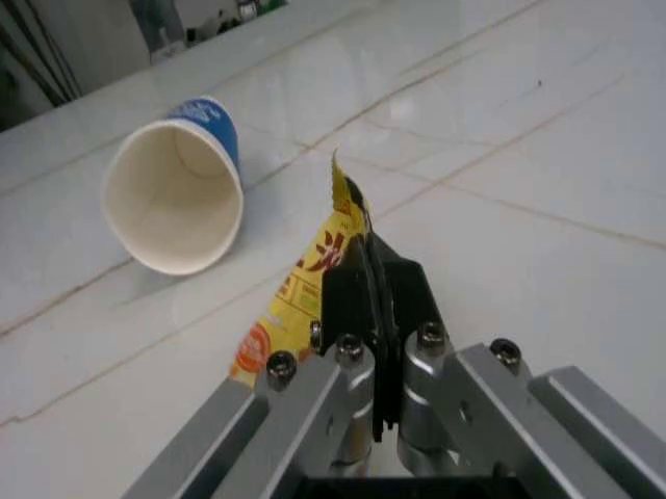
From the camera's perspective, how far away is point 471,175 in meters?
0.23

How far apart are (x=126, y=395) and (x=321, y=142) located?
215 mm

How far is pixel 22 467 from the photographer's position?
7.71 inches

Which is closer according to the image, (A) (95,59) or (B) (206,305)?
(B) (206,305)

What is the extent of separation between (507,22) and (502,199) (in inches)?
8.73

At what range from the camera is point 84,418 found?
0.667 feet

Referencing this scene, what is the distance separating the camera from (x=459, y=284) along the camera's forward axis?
0.587 feet

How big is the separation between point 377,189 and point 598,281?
0.449 ft

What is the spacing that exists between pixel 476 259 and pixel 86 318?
287mm

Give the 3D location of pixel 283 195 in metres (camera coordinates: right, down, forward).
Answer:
(-0.038, -0.033, 0.281)

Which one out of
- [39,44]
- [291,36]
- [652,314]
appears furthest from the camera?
[39,44]

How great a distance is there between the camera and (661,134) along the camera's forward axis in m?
0.20

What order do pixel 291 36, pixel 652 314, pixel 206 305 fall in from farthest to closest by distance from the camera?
pixel 291 36 → pixel 206 305 → pixel 652 314

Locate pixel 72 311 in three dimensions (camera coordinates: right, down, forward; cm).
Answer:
(-21.2, 3.9, 27.5)

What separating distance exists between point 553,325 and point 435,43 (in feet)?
0.96

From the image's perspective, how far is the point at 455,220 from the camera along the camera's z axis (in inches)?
8.10

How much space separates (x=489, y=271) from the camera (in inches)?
6.97

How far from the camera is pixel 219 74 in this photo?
55.8 centimetres

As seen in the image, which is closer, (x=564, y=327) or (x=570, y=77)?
(x=564, y=327)

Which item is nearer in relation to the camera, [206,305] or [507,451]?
[507,451]

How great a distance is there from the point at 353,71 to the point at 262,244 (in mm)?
221

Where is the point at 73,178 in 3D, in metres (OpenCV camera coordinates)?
(-0.363, -0.075, 0.474)

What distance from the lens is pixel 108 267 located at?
0.980 ft
